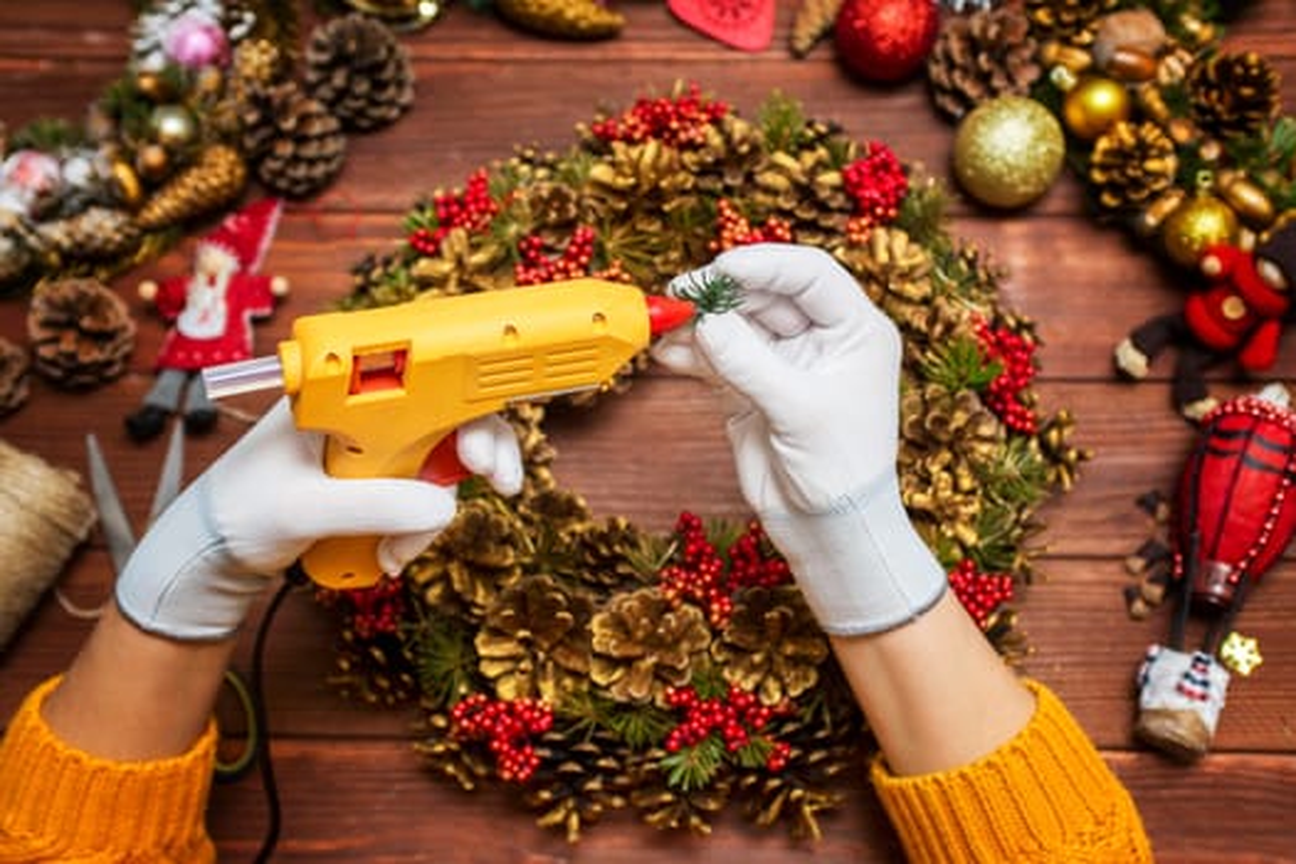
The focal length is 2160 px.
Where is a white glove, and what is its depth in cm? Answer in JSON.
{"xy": [285, 524], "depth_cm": 88.2}
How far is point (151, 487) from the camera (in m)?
1.091
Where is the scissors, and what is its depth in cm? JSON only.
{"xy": [127, 546], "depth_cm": 106.8}
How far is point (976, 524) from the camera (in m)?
1.013
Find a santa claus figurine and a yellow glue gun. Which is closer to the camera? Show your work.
Santa claus figurine: at (208, 317), depth ≈ 111.4 cm
Yellow glue gun: at (440, 378), depth ≈ 85.0 cm
Compare the depths: 85.0 < 111.4
Closer to the camera: yellow glue gun
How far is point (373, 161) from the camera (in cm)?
116.4
